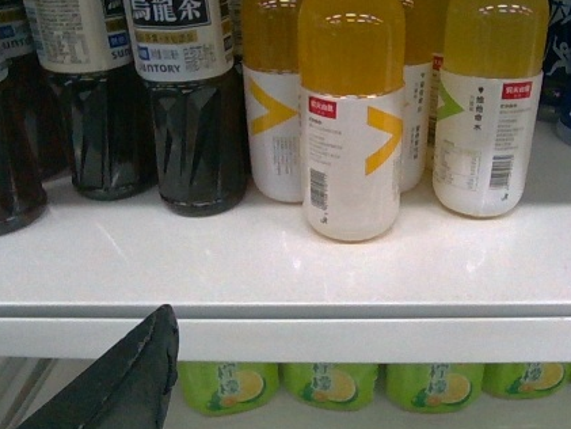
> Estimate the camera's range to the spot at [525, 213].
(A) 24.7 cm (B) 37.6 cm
B
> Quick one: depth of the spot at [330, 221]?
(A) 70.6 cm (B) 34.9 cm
B
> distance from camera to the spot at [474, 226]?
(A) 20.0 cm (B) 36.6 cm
B
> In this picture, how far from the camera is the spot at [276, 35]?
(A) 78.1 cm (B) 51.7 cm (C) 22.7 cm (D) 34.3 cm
D
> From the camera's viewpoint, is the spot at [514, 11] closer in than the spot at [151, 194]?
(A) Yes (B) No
A
